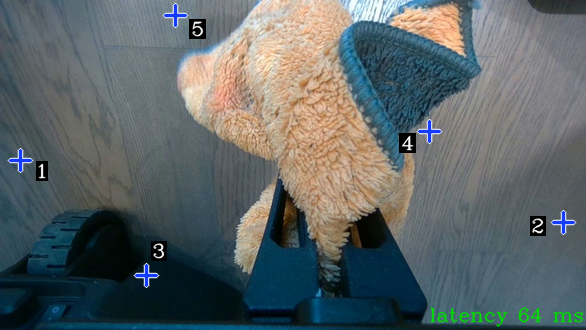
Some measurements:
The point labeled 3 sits 46.0 centimeters from the camera.
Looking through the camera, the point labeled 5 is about 35.5 centimeters away.
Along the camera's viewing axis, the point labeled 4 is 39.0 centimeters out.
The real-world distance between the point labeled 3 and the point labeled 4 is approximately 47.1 centimeters.
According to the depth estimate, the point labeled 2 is 43.5 centimeters from the camera.
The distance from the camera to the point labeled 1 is 45.3 centimeters.
